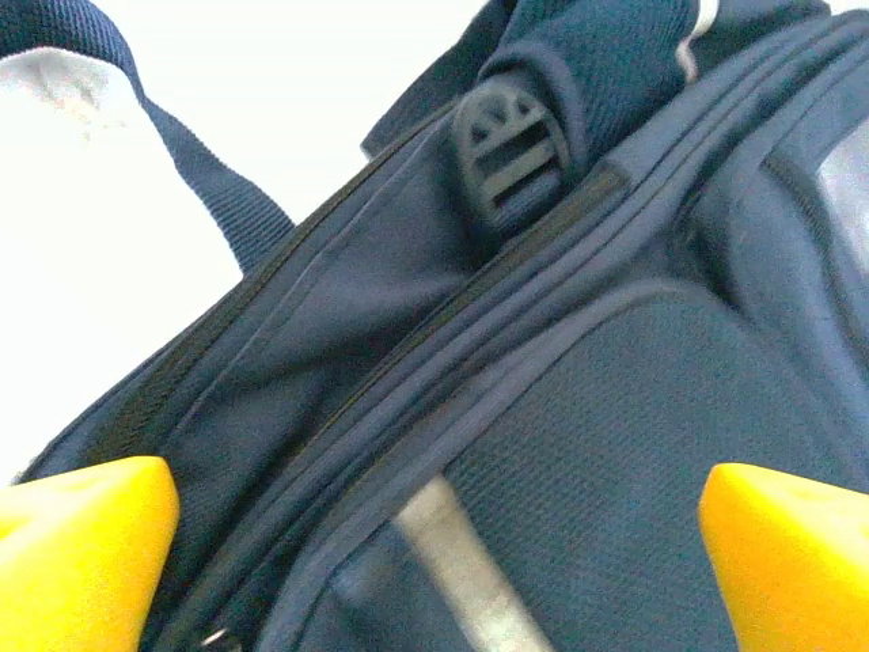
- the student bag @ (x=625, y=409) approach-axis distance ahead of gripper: 23 millimetres
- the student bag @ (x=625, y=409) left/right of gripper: right
